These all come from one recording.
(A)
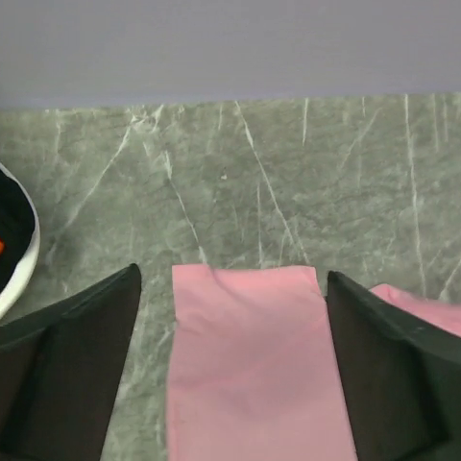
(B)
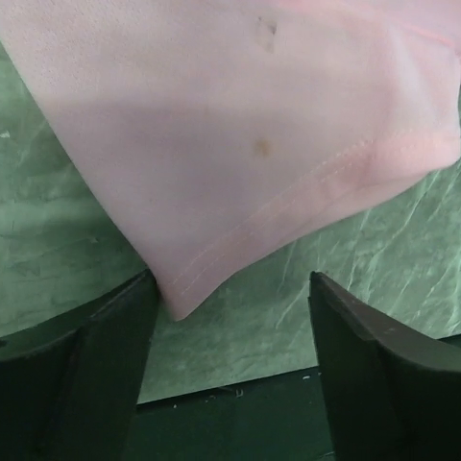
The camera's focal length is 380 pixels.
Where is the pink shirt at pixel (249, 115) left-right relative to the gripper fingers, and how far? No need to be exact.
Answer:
right 6 millimetres
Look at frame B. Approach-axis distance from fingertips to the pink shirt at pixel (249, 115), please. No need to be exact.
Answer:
around 45 millimetres
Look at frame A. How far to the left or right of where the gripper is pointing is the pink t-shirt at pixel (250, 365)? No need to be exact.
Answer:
right 8 millimetres
